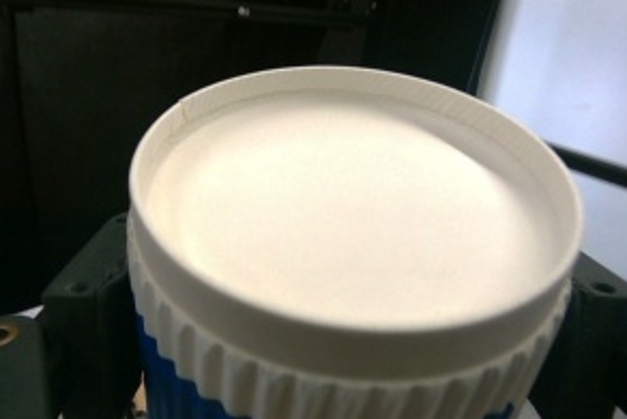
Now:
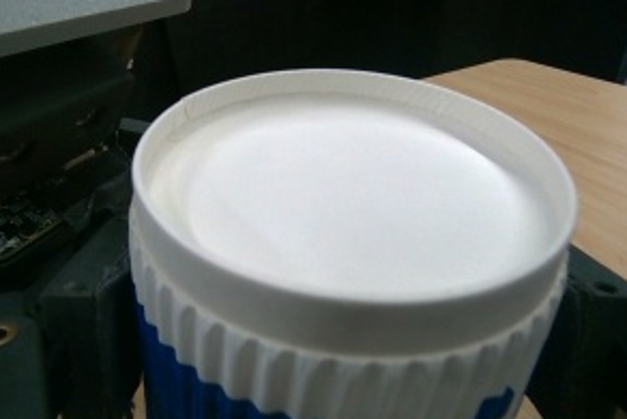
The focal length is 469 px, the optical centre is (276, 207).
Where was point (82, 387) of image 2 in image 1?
on the gripper
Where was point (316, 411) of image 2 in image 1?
moved
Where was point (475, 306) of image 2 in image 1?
on the gripper
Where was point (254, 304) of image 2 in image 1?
moved
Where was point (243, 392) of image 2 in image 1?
on the gripper
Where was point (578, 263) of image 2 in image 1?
on the gripper
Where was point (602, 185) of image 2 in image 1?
out of view
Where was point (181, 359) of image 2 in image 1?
on the gripper
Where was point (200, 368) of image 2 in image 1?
on the gripper
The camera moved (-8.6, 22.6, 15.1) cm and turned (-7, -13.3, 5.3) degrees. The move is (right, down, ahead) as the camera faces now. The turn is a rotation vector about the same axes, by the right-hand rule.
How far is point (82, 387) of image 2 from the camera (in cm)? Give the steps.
In image 1: it moves with the camera, so can't triangulate
Depth ~ 6.7 cm
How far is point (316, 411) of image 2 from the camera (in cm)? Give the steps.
In image 1: it moved, so can't triangulate
Depth ~ 5.1 cm
